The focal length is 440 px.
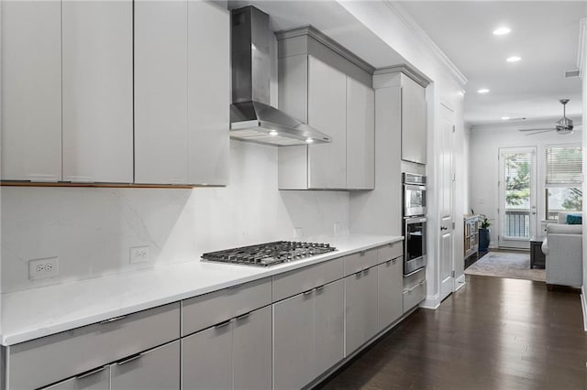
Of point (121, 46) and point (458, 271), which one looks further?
point (458, 271)

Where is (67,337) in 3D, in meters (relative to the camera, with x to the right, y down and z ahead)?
(-0.74, 0.47, 1.43)

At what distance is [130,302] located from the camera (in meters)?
1.67

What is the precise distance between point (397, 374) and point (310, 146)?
180 centimetres

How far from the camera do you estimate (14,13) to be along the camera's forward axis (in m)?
1.54

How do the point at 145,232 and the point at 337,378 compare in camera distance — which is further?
the point at 337,378

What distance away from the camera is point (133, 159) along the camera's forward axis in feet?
6.45

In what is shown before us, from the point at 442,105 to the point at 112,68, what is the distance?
14.5 feet

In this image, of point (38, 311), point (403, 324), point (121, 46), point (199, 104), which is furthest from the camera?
point (403, 324)

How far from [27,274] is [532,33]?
4.81 m

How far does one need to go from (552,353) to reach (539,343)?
0.24 m

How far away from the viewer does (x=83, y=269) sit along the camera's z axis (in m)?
2.10

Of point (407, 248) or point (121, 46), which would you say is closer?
point (121, 46)

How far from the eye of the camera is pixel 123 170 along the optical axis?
1.92m

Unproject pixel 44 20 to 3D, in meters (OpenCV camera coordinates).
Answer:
(-0.93, -0.65, 1.62)

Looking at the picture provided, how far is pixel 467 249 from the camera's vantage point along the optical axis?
27.8 feet

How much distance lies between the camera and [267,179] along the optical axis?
3436 mm

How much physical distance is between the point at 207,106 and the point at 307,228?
6.11 ft

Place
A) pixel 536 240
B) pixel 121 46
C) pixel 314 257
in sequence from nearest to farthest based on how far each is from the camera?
pixel 121 46, pixel 314 257, pixel 536 240

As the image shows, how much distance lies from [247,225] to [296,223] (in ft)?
2.24

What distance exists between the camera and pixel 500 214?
34.0 ft

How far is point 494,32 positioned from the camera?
172 inches

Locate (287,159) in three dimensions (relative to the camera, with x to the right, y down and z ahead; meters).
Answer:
(-0.05, -0.28, 3.48)
